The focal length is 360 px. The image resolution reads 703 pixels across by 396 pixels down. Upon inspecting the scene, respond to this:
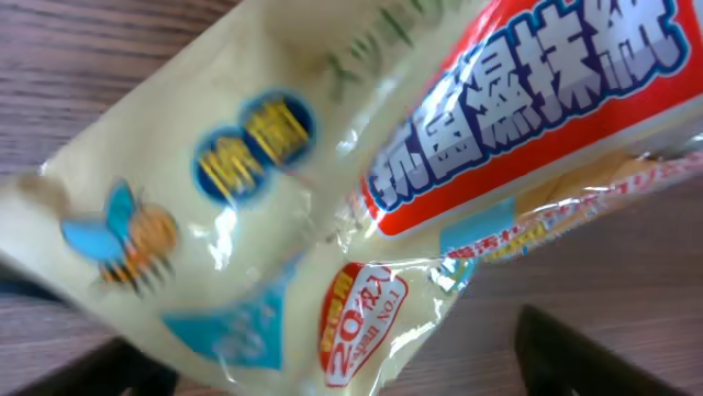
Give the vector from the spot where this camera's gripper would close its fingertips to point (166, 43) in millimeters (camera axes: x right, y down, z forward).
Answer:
(-43, -71, -11)

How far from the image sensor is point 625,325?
0.25 metres

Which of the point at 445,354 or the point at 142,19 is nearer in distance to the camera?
the point at 142,19

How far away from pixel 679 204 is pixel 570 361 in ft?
0.57

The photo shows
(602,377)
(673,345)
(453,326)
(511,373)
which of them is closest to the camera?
(602,377)

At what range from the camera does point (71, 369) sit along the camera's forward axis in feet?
0.20

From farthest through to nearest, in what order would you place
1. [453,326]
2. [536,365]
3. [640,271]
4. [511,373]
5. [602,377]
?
[511,373], [640,271], [453,326], [536,365], [602,377]

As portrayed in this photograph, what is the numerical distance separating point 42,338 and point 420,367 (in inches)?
6.61

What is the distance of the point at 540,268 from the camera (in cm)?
17.9

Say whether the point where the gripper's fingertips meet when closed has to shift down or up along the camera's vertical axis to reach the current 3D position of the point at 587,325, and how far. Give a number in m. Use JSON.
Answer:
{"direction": "down", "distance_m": 0.048}

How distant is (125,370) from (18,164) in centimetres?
6.1

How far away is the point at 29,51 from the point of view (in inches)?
3.06

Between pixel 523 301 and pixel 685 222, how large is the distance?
0.334ft

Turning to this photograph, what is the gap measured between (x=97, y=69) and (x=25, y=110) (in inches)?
0.76

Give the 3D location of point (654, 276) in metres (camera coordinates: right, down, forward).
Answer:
(0.188, 0.048, 0.219)

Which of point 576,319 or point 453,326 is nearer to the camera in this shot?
point 453,326

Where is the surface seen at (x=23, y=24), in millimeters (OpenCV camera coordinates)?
(-70, -37, 75)

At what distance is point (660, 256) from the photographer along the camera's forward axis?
0.21 metres

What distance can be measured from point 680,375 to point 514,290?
308mm

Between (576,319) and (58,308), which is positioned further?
(576,319)

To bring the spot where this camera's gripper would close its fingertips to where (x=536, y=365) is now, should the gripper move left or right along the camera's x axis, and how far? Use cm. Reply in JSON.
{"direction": "right", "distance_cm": 4.4}

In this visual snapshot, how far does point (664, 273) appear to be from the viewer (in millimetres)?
221

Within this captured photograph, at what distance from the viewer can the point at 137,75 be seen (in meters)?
0.09

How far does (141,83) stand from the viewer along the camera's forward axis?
8.7 centimetres

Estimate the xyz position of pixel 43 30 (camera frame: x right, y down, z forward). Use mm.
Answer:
(-67, -37, 77)

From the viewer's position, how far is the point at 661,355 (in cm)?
29.9

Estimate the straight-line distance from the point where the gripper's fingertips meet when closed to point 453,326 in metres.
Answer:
0.11
